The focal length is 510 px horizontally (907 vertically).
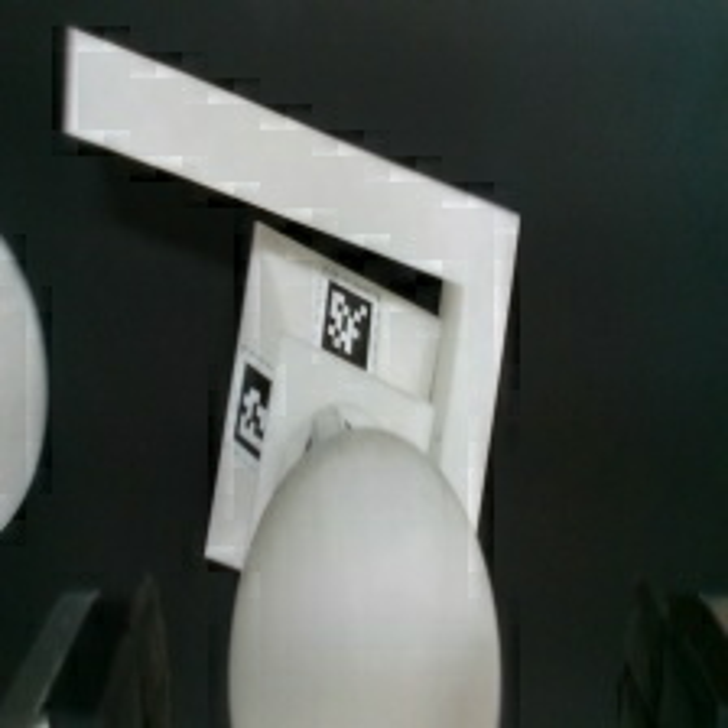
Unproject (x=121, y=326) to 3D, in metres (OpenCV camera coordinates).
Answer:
(-0.106, -0.008, 0.220)

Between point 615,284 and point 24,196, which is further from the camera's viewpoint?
point 615,284

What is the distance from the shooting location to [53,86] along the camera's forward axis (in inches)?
8.17

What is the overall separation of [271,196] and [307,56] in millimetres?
47

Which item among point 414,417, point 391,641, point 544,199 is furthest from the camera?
point 544,199

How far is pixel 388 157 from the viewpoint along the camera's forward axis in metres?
0.23

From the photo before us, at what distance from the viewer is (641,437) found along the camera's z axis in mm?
268

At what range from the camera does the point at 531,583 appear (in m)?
0.26

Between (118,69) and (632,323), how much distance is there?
0.24 meters

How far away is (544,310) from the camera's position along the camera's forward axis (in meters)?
0.25

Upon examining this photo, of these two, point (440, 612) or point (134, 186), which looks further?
point (134, 186)

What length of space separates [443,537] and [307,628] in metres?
0.03

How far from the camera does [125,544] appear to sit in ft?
0.75

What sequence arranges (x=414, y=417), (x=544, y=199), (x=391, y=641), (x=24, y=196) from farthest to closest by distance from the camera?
(x=544, y=199), (x=24, y=196), (x=414, y=417), (x=391, y=641)

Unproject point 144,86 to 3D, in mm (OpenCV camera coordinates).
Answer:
(-81, -55, 186)

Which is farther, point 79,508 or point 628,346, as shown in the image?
point 628,346

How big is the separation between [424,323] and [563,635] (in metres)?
0.13

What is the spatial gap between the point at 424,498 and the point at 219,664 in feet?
0.56

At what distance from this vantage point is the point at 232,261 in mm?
226

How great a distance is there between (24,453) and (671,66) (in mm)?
311

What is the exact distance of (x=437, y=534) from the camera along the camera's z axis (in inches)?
4.13

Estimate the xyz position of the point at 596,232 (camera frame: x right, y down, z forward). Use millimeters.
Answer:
(112, -35, 254)

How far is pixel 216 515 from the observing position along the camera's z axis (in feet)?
0.73
